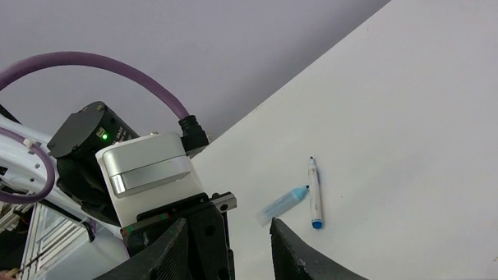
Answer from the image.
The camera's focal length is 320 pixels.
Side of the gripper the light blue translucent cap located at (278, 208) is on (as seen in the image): right
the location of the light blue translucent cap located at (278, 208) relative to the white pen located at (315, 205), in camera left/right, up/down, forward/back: 5.2 cm to the left, 0.7 cm down and 4.1 cm forward
